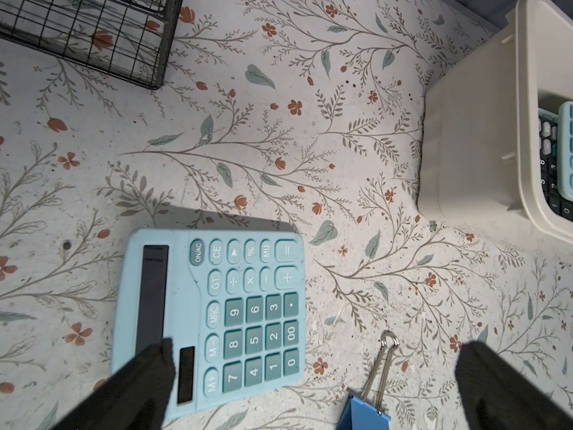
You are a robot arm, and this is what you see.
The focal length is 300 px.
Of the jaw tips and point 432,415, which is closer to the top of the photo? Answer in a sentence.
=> The jaw tips are closer to the top edge than point 432,415.
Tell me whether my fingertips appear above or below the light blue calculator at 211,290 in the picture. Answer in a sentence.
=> In the picture, the fingertips are below the light blue calculator at 211,290.
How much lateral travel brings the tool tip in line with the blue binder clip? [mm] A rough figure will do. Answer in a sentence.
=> The off-center distance of the blue binder clip from the gripper centerline is 47 mm right.
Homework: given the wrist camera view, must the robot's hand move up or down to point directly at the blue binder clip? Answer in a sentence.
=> To aim directly at the blue binder clip, the end effector must shift, in its own camera frame, down.
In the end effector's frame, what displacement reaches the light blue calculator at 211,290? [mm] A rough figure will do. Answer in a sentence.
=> Move the gripper 75 mm left, 79 mm down and 107 mm forward.
